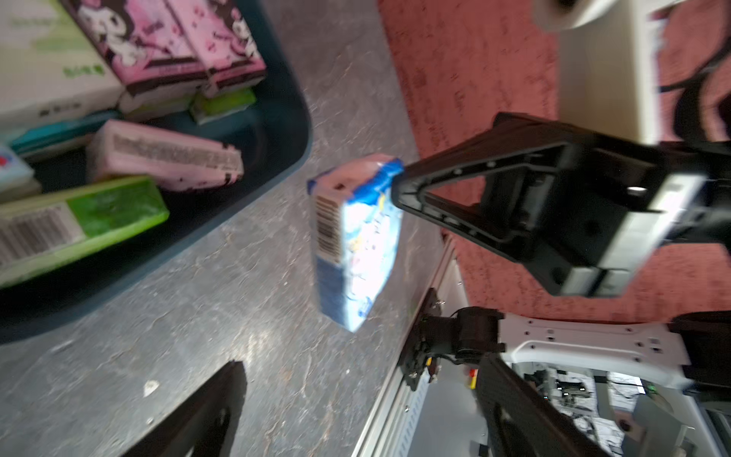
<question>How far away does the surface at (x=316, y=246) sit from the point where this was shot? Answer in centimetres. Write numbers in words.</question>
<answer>Eleven centimetres.</answer>
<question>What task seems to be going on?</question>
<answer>A robot arm seems to be moving a small packet into or out of a bin of similar packs.</answer>
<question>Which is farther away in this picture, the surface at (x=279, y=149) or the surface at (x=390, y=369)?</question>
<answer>The surface at (x=390, y=369).</answer>
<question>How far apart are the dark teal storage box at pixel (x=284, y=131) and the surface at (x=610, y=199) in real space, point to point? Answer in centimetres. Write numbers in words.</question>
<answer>Twenty-four centimetres.</answer>
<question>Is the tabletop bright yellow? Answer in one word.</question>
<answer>No</answer>
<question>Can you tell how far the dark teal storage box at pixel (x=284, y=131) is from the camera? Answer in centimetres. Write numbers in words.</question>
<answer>Twenty-five centimetres.</answer>
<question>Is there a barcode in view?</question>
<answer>Yes, on some of the packs.</answer>
